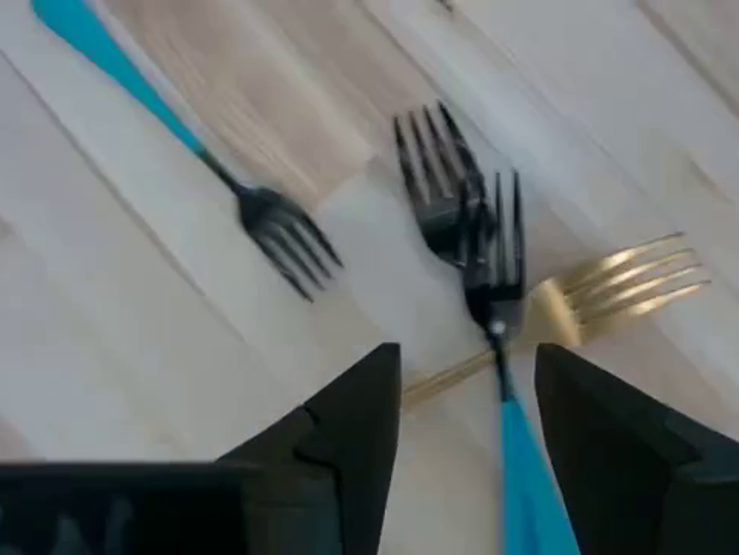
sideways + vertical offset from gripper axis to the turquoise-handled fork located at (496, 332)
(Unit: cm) 1.7 cm right, 2.9 cm down
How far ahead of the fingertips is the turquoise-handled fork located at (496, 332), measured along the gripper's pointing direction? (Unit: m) 0.072 m
